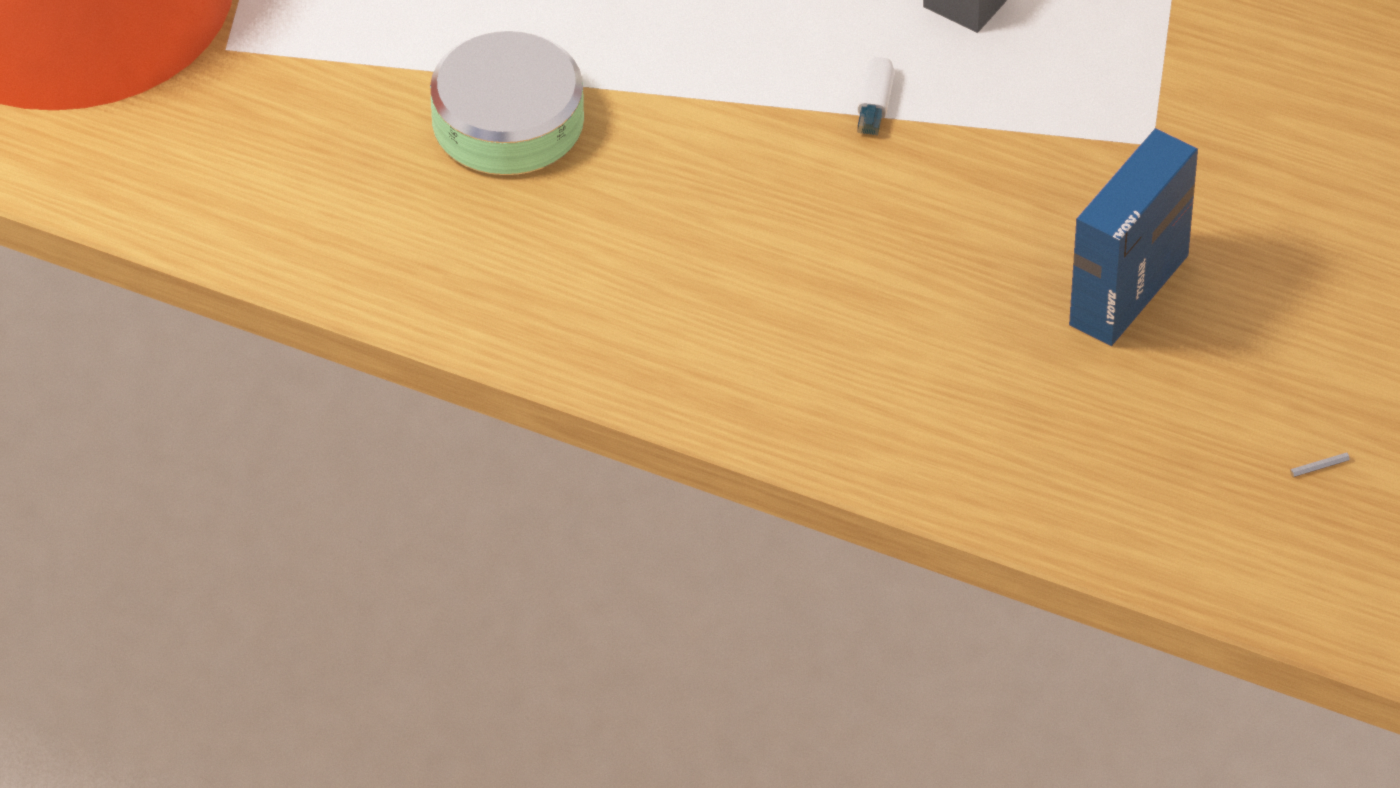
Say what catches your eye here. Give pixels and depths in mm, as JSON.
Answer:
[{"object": "can", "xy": [507, 102], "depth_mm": 3192}]

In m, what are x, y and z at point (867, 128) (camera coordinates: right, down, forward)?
(0.093, -0.148, 3.216)

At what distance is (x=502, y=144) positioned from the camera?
3180mm

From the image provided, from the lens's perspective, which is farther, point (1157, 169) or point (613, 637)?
point (613, 637)

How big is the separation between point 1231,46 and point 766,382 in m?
0.364

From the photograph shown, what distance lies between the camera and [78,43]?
10.490 feet

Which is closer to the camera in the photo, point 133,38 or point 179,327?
point 133,38

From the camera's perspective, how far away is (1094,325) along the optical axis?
3.117m

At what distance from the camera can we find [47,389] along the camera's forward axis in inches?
158.62

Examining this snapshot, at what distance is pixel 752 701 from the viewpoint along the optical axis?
3.850 m

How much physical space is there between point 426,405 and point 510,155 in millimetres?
847

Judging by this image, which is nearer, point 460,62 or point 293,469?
point 460,62

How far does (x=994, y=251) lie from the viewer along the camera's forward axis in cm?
316.7

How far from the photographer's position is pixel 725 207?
125.54 inches

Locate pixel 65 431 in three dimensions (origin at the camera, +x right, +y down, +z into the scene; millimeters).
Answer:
(-441, 26, 4004)

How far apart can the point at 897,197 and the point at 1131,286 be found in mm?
160

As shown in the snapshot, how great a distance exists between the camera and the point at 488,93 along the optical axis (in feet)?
10.489

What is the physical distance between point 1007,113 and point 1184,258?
0.476 feet
